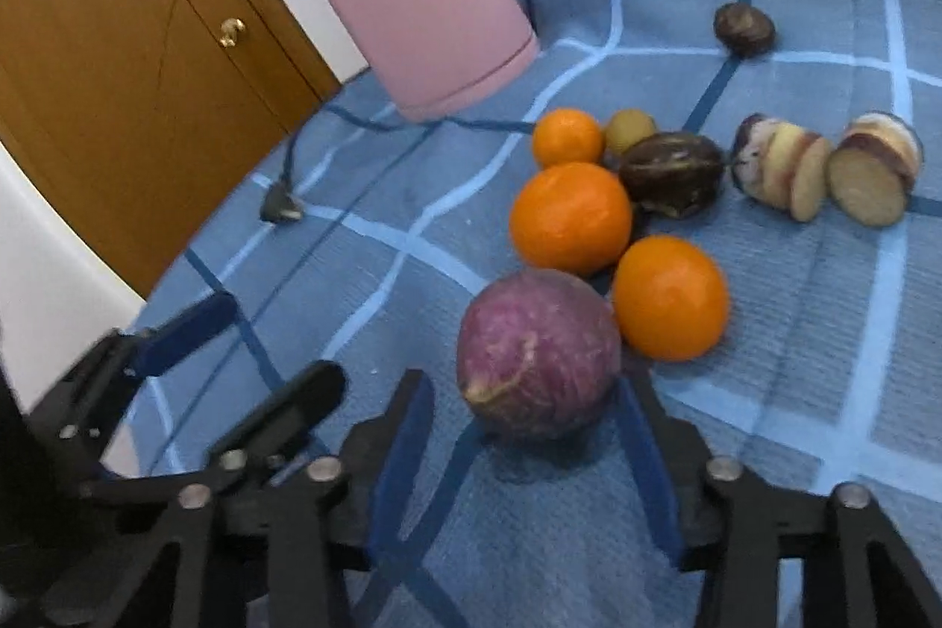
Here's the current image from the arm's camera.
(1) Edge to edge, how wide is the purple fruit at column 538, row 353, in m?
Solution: 0.043m
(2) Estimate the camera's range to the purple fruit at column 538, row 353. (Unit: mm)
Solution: It's 106mm away.
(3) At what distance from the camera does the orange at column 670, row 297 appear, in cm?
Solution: Roughly 12.0cm from the viewpoint.
